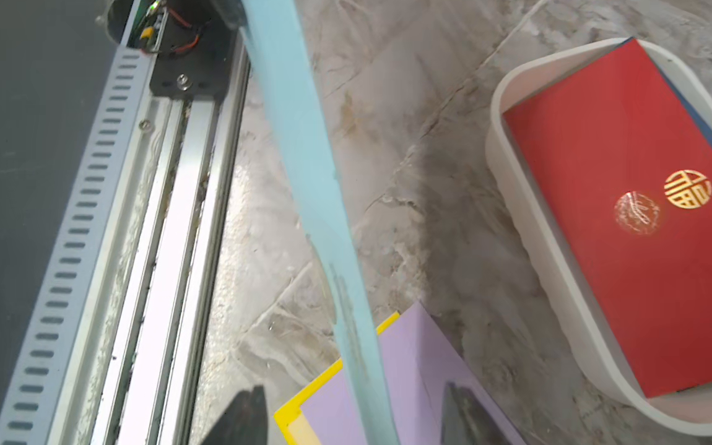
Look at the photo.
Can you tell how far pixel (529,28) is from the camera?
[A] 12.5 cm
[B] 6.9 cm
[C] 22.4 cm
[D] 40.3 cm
D
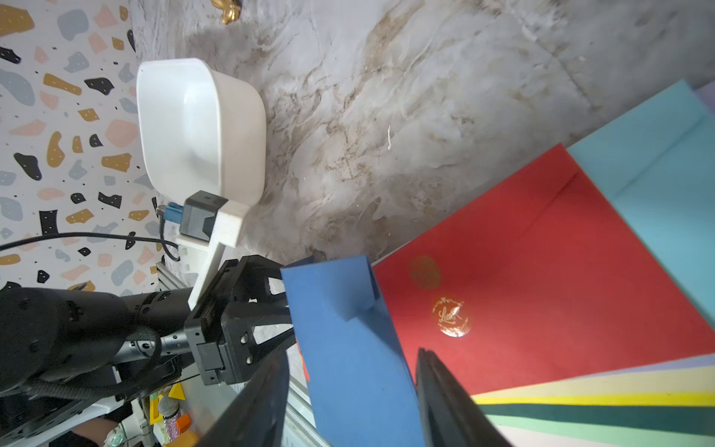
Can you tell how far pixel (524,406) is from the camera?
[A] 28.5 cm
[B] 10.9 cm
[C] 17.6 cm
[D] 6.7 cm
C
